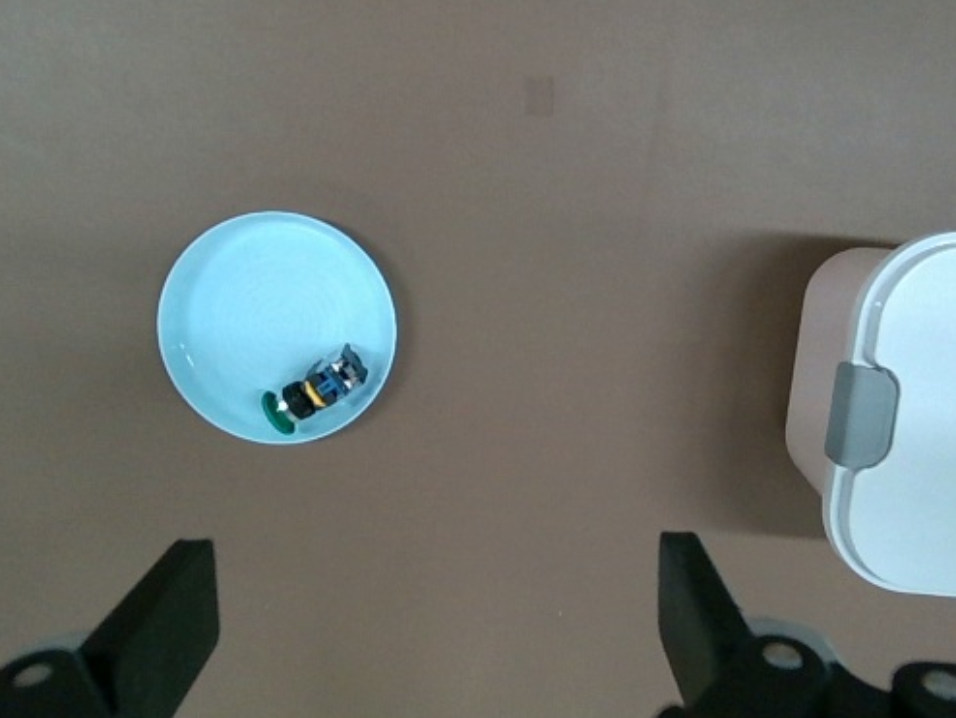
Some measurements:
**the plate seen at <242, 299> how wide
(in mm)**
~187 millimeters

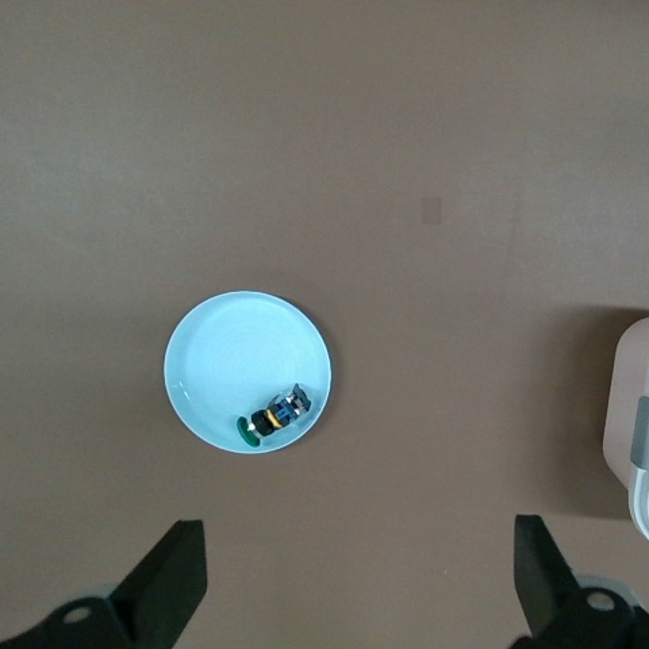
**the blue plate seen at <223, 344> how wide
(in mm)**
~187 millimeters

